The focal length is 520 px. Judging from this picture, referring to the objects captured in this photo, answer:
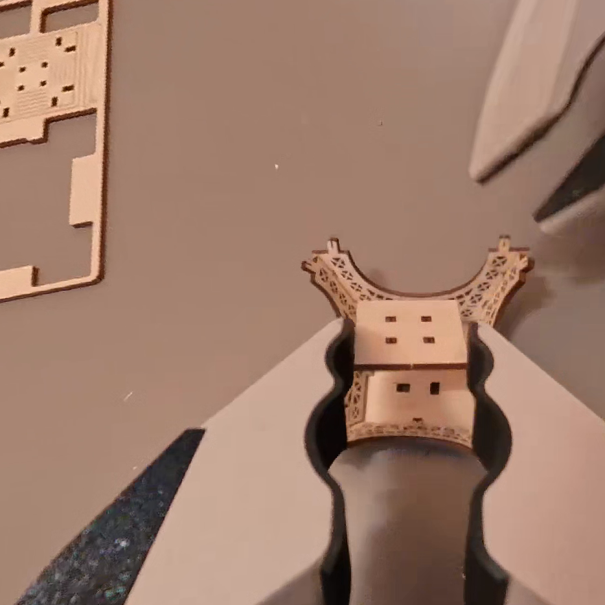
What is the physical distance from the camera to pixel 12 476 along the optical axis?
0.206 metres

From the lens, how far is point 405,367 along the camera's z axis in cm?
14.1

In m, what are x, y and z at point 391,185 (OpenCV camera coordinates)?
(0.038, -0.044, 0.212)

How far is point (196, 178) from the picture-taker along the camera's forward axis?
24.1 centimetres

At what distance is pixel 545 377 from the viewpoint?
3.93 inches

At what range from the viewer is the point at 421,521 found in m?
0.154

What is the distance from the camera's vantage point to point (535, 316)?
0.562ft

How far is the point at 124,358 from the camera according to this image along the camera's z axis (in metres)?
0.214

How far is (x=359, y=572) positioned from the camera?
6.06 inches

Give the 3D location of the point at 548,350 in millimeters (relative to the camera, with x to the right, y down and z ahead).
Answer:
(85, 17, 165)

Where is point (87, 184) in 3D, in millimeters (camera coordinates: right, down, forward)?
(-84, -44, 252)

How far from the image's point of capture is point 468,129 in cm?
21.2
